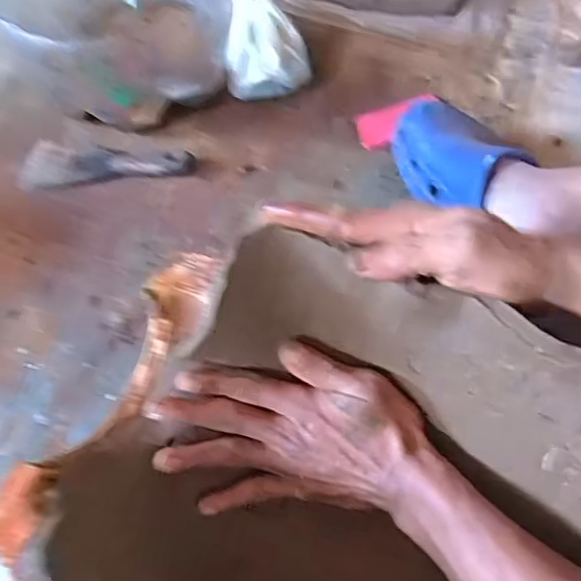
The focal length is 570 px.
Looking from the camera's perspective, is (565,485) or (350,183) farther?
(350,183)

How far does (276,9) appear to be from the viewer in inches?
26.25

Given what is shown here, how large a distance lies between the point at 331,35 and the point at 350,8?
0.056 m

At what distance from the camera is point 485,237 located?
0.302 meters

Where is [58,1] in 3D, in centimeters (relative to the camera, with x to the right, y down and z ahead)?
(-28.0, -34.9, 73.4)

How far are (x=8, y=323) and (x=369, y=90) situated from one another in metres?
0.479

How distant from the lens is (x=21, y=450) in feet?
1.592

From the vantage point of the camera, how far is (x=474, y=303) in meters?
0.318

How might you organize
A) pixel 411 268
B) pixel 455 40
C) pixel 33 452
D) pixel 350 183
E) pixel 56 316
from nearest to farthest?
pixel 411 268 → pixel 33 452 → pixel 56 316 → pixel 350 183 → pixel 455 40

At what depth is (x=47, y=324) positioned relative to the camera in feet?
1.787

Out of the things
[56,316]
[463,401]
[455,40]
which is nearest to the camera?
[463,401]

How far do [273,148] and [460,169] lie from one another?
0.233m

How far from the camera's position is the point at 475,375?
0.340 m

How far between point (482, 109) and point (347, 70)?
0.577 ft

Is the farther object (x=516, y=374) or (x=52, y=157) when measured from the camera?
(x=52, y=157)

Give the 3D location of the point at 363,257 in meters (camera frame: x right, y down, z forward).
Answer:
(0.042, -0.019, 0.320)

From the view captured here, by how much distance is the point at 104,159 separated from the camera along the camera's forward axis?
0.643 meters

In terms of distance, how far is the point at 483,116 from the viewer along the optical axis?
653 millimetres

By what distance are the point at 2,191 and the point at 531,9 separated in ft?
2.225

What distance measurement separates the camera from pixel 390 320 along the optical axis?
13.96 inches

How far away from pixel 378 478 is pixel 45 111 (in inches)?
22.02

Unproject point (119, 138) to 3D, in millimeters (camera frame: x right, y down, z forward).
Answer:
(-189, -169, 662)

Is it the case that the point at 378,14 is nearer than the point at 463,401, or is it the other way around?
the point at 463,401
